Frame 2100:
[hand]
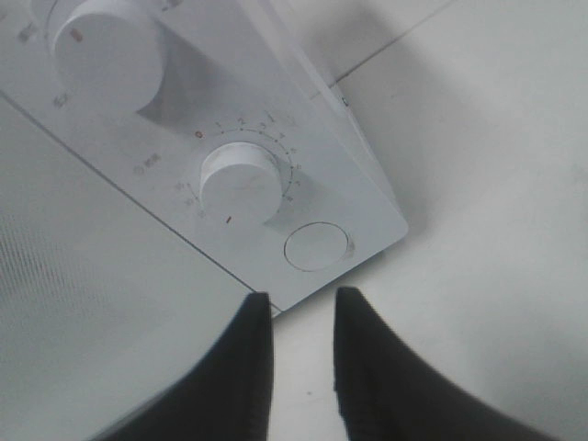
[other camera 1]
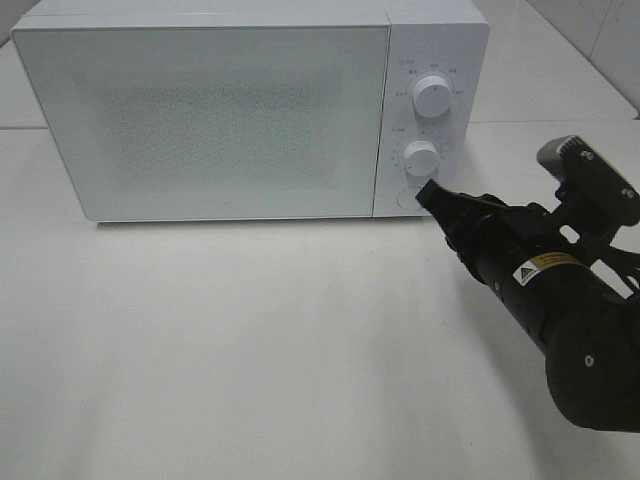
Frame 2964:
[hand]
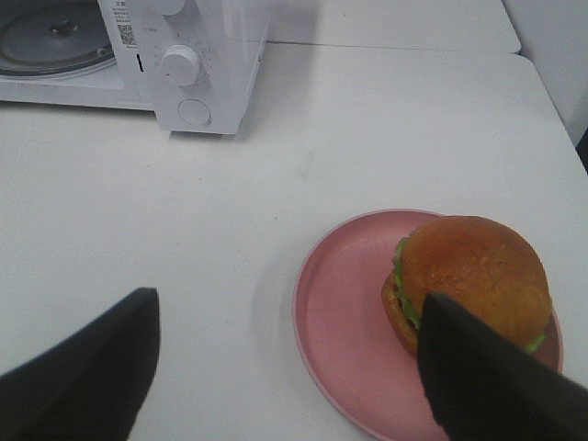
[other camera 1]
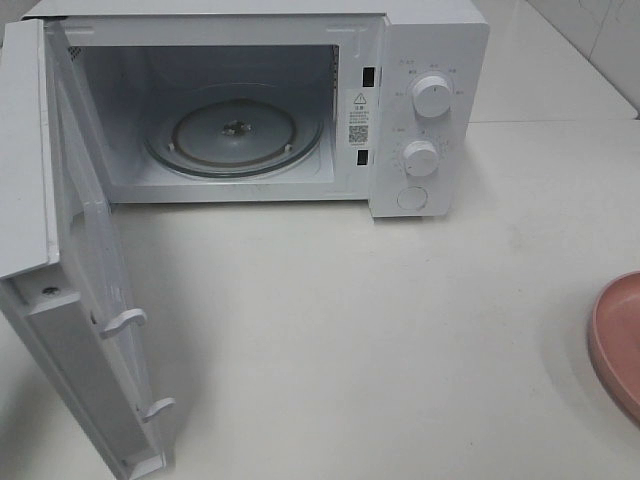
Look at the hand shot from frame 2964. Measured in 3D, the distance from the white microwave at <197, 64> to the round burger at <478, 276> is 13 inches.
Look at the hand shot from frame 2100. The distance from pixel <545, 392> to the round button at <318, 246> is 5 inches.
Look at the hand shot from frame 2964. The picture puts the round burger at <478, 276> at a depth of 12 inches.
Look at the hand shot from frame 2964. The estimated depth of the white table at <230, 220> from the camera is 18 inches.
